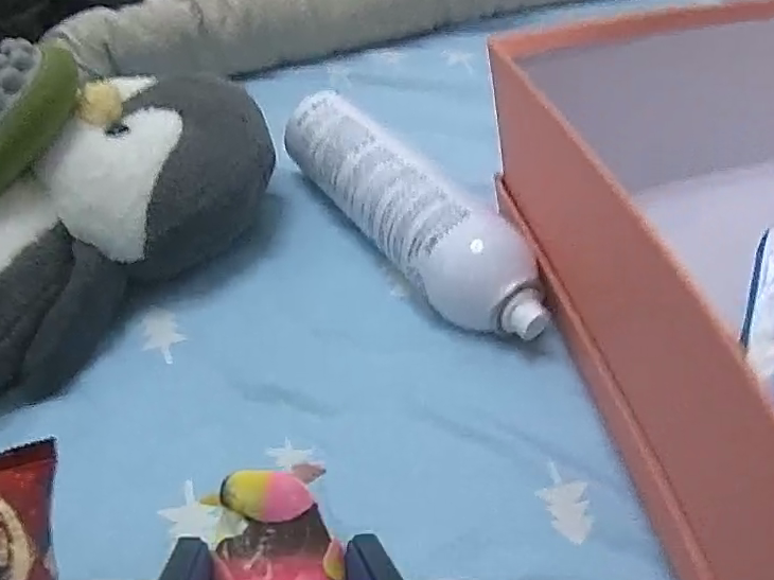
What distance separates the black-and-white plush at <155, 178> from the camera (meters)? 0.427 meters
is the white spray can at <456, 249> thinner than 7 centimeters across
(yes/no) yes
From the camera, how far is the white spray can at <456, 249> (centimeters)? 37.9 centimeters
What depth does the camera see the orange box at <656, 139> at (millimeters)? 414 millimeters
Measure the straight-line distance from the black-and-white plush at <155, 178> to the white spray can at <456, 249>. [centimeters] 17.0 centimeters
